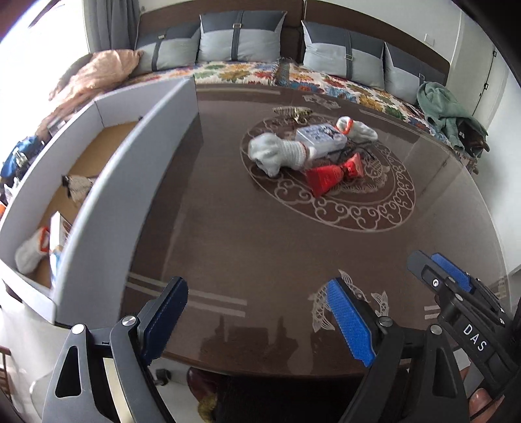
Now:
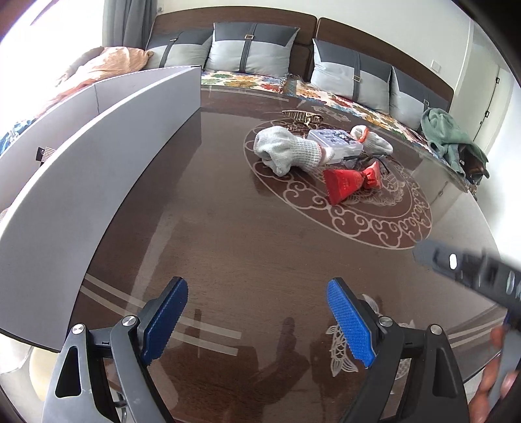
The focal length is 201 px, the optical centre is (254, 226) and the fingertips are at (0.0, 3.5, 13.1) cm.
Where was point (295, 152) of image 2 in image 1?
[283, 156]
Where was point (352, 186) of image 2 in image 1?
[333, 180]
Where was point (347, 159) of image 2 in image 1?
[331, 154]
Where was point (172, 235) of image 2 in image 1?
[189, 232]
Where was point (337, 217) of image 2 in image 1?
[320, 208]
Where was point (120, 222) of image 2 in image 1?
[149, 226]
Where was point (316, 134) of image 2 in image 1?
[303, 133]
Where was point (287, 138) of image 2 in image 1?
[274, 144]
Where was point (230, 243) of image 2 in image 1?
[233, 236]
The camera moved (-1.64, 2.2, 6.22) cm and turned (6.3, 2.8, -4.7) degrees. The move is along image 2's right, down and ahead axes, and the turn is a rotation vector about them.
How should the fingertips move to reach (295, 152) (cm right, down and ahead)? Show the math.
Same point in image 1: (283, 156)
Lens distortion: small
Without the rotation = (283, 156) rotated by (-6.3, -2.8, 4.7) degrees = (277, 182)
Parallax in y = 182 - 152 = 30 px
Pixels from centre = 182 - 226 = -44 px
Depth = (focal length * move down - pixels from centre * move ahead) / parallax = (201 * 2.2 - (-44) * 6.22) / 30 = (442.2 - (-273.68)) / 30 = 715.88 / 30 = 23.9 cm
Right of the camera ~ 5.2 cm
Down from the camera ~ -9.4 cm
Offset = (right, down, depth) - fingertips = (5.2, -9.4, 23.9) - (0.0, 3.5, 13.1) = (5.2, -12.9, 10.8) cm
Is that point where the fingertips would close? no
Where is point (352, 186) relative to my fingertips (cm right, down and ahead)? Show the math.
Same point in image 1: (333, 180)
Lens distortion: too large to triangulate
Depth by eye ~ 23.0 cm
Right of the camera ~ 12.4 cm
Down from the camera ~ -5.1 cm
Offset = (right, down, depth) - fingertips = (12.4, -5.1, 23.0) - (0.0, 3.5, 13.1) = (12.4, -8.6, 9.9) cm
Is that point where the fingertips would close? no
